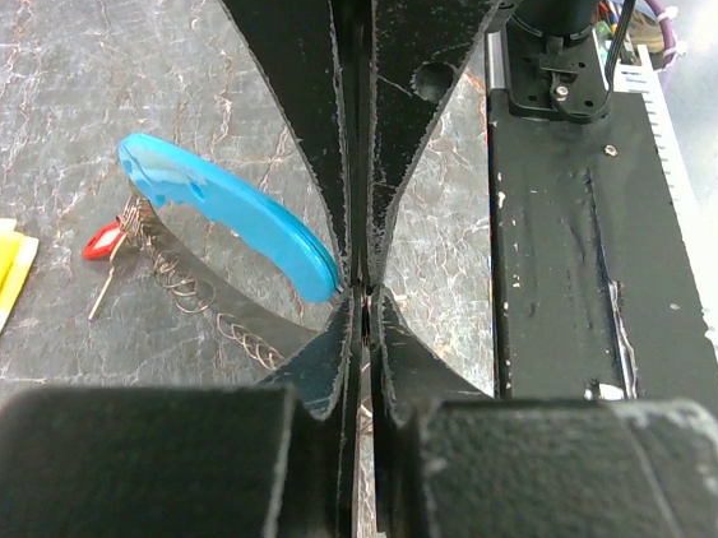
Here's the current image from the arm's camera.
Does the extended centerline of the gripper come within 3.5 cm of the curved blue tag located at (163,171)? True or false?
Answer: false
The red tag located at (103,242) is to the right of the end effector, true? True or false?
Answer: false
Find the distance between the curved blue tag located at (163,171) and the camera.
Answer: Estimated at 15.3 cm.
Guess how far the red tag located at (103,242) is from the lens.
Answer: It's about 27.9 cm away.
